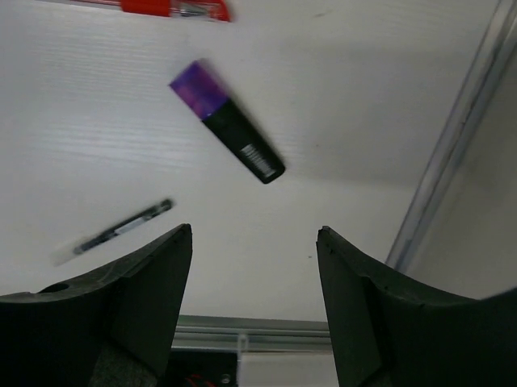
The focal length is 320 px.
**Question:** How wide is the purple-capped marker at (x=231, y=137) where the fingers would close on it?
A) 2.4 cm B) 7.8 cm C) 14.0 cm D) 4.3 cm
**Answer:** A

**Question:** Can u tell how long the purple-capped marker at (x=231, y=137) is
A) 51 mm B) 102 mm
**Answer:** B

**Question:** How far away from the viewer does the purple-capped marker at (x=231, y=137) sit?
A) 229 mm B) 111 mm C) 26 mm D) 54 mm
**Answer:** A

